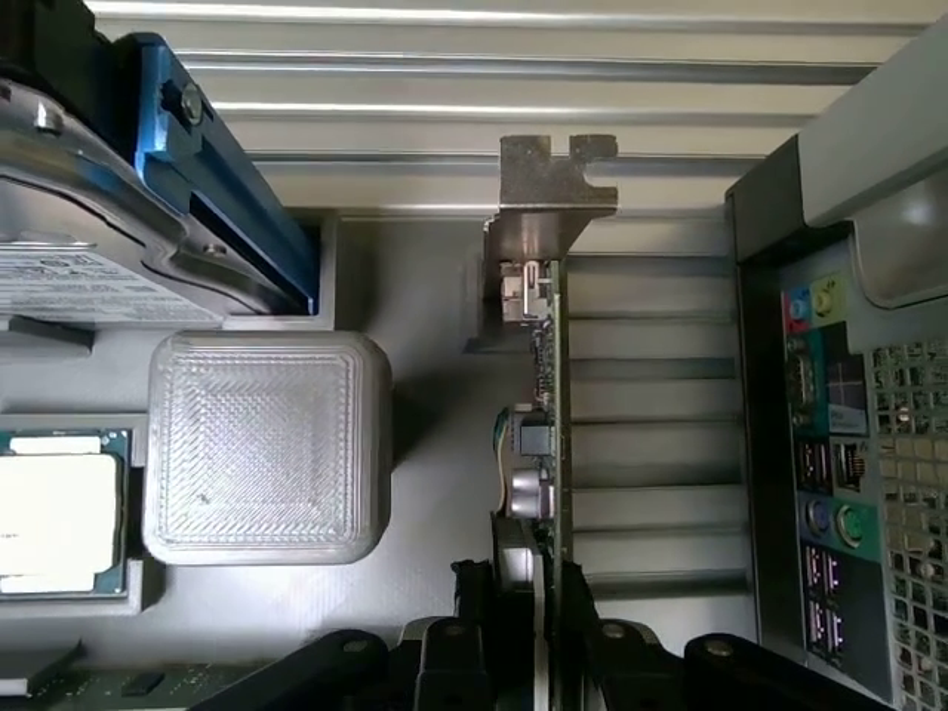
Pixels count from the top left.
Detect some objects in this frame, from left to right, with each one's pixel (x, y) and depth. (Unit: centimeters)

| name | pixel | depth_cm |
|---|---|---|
| computer processor | [74, 483] | 18.4 |
| hard drive | [126, 199] | 8.9 |
| clear plastic container | [265, 448] | 6.8 |

